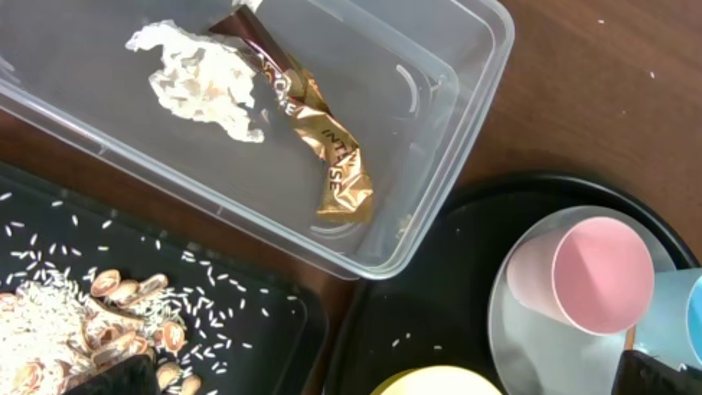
Quick one: depth of the point at (206, 15)? (Unit: m) Roughly is fine. About 0.36 m.
Depth estimate for the point at (369, 225), please. (Unit: m) Roughly is fine. About 0.35 m.
Guess how far the tissue near (202, 82) is from the lens. (Unit: m) Roughly is fine. About 0.31 m.
What's the depth of the shallow black tray near (247, 329) in this frame? (Unit: m) Roughly is fine. About 0.33 m.
What is the distance between the camera and the point at (551, 144)? (Unit: m) Roughly is fine. About 0.40 m.
Estimate the distance from the camera to the point at (400, 310). (Unit: m) Roughly is fine. About 0.35 m.
From the camera, how far is the point at (340, 167)? (Unit: m) Roughly is fine. About 0.32 m.
